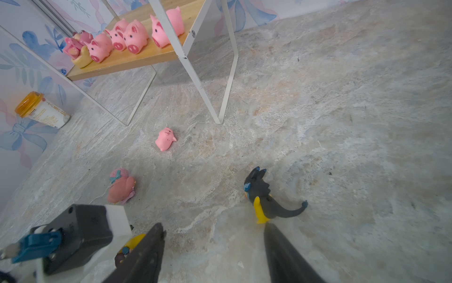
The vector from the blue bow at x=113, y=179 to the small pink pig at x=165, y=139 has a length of 0.127 m.
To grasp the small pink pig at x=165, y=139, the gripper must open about 0.042 m.
